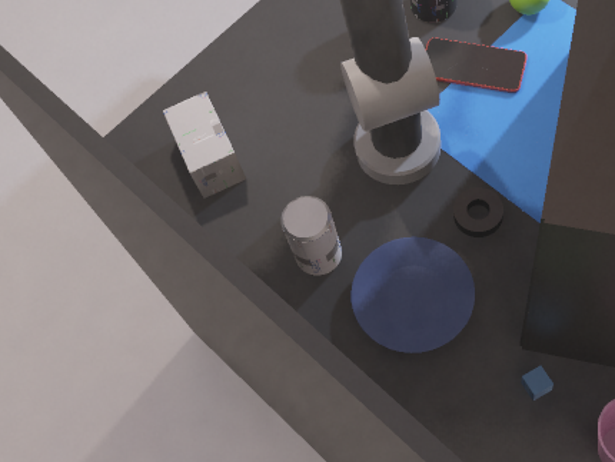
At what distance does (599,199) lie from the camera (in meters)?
0.834

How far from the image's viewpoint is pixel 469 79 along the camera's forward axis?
1353 mm

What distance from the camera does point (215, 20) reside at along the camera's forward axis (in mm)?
2498

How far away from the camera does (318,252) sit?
3.915 ft

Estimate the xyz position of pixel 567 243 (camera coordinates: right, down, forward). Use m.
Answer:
(0.249, 0.012, 0.860)

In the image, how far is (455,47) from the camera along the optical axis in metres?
1.381

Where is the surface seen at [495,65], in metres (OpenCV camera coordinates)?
(0.286, -0.252, 1.357)

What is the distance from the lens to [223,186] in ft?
4.399

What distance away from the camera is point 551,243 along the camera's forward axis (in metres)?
0.869

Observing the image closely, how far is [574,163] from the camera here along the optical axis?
85.4cm

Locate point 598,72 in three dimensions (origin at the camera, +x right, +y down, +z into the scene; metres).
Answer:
(0.292, -0.159, 0.892)

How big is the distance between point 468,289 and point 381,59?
0.330 meters

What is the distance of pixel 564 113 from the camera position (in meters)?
0.878
